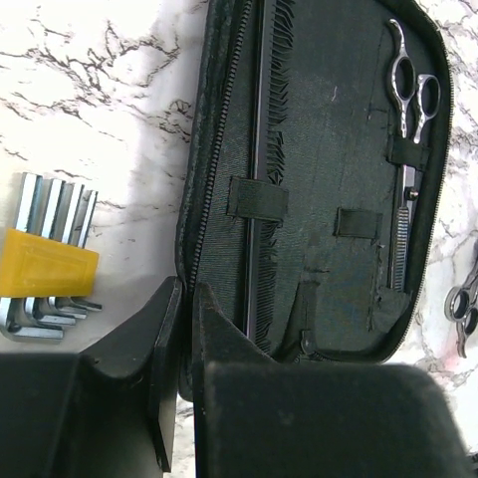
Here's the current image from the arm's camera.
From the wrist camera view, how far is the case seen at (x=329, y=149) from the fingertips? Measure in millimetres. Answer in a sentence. Distance from the claw tips to the case seen at (x=329, y=149) is estimated at 110 millimetres.
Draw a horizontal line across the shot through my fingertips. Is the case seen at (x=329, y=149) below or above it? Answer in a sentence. The case seen at (x=329, y=149) appears above the fingertips in the shot.
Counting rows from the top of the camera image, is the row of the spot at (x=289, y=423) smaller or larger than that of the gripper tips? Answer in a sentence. The row number is larger for the spot at (x=289, y=423).
